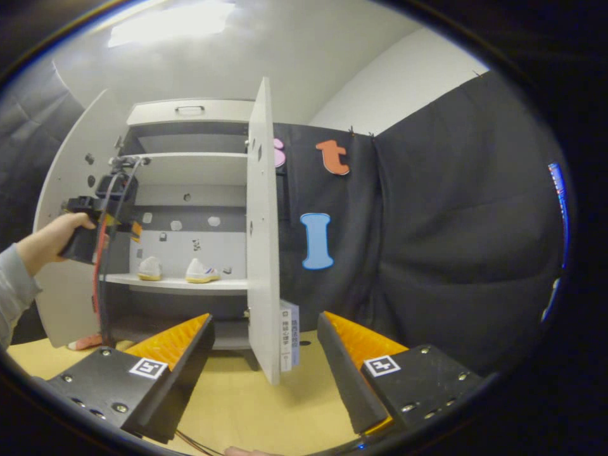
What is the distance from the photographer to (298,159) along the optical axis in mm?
1091

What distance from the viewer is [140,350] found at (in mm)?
61

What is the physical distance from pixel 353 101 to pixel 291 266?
1.81 metres

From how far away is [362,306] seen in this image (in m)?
1.09

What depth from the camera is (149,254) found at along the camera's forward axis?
642mm

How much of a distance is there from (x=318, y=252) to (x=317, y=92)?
2.08 metres

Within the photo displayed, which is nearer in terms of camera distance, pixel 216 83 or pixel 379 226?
pixel 379 226

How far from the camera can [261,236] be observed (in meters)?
0.35

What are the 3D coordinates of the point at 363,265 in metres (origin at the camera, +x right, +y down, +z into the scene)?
(0.341, 0.235, 1.098)

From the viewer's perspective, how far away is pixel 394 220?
109.1 cm

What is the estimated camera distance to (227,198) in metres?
0.82

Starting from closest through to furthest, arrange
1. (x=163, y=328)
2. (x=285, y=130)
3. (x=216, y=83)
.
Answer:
(x=163, y=328) < (x=285, y=130) < (x=216, y=83)

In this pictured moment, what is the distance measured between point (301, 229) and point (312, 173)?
0.36 meters

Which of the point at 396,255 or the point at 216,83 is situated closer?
the point at 396,255

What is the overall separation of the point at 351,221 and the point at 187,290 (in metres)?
0.89

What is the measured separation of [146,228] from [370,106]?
1844mm

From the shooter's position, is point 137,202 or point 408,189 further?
point 408,189

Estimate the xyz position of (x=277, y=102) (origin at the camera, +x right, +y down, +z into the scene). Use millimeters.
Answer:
(-233, -1685, 1973)

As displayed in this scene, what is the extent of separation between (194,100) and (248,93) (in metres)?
1.61

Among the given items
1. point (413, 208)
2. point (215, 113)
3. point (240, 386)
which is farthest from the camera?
point (413, 208)

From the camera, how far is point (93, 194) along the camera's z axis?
1.025 feet

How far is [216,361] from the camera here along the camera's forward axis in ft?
1.51

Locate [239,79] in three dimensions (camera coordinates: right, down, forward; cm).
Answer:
(-55.1, -176.4, 148.7)
